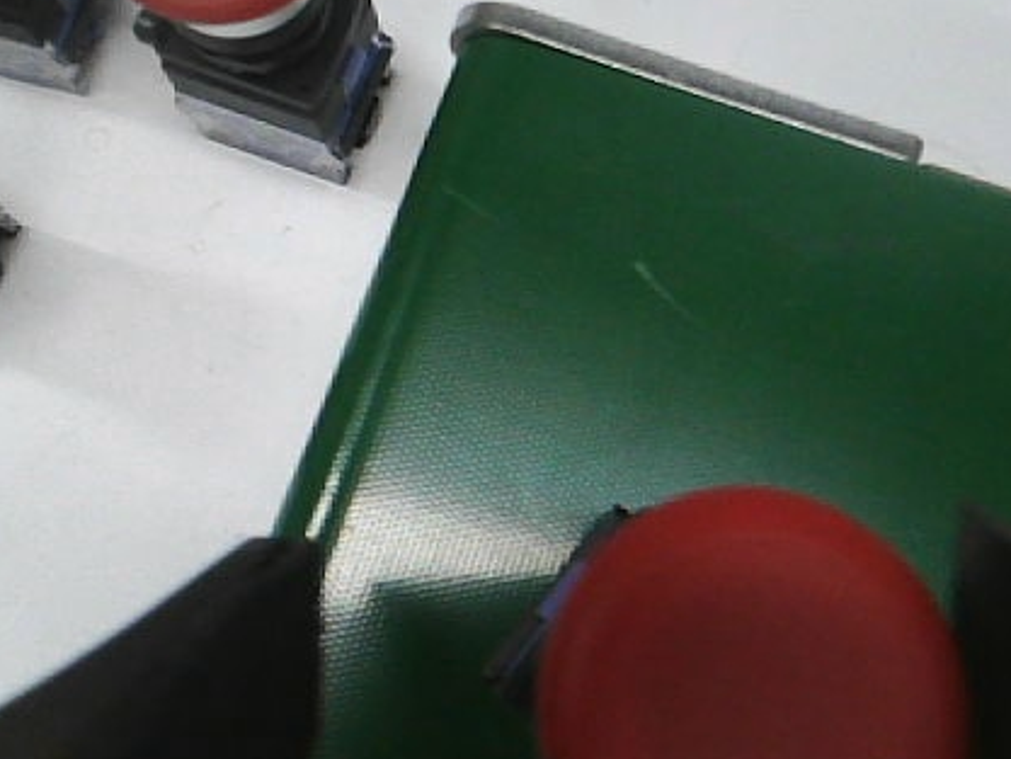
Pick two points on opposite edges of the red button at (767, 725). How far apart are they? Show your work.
Real size: about 4.0 cm
Endpoints: (539, 725), (966, 725)
Size in the image = 966 - 539 = 427 px
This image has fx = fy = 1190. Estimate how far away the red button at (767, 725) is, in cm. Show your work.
Depth = focal length * real size / size in the image = 1190 * 4.0 / 427 = 11.1 cm
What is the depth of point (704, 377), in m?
0.188
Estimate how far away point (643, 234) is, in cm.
19.3
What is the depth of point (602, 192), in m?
0.194
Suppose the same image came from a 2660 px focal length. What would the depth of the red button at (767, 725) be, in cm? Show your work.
Depth = focal length * real size / size in the image = 2660 * 4.0 / 427 = 24.9 cm
